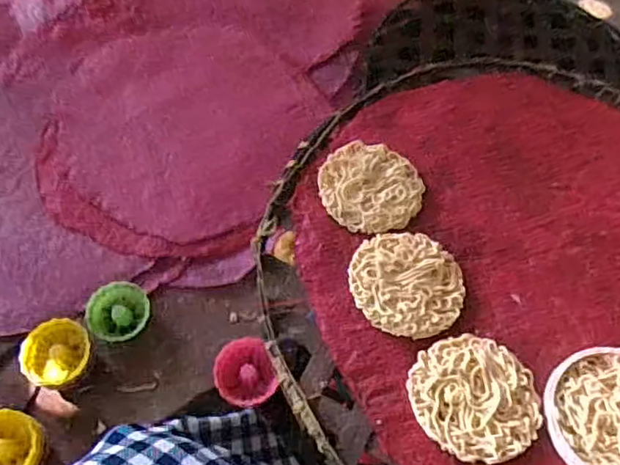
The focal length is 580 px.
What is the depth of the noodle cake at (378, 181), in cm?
43.2
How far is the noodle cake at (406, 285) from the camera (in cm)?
39.3
